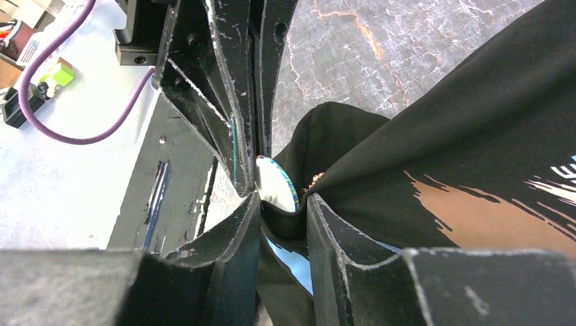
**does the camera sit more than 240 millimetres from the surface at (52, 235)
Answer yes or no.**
Yes

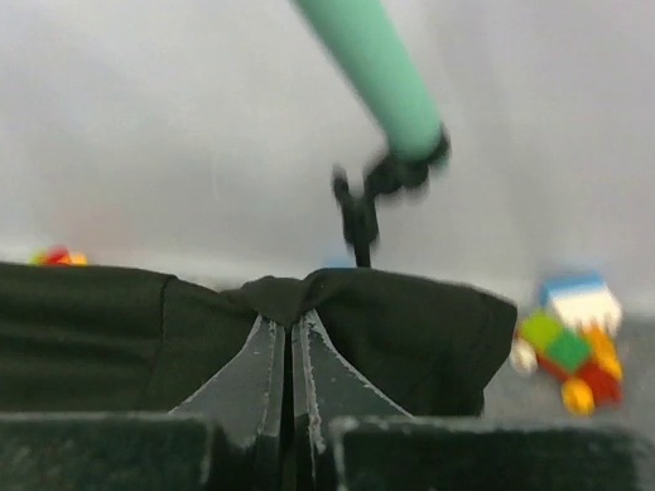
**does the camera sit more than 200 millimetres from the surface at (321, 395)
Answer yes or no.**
No

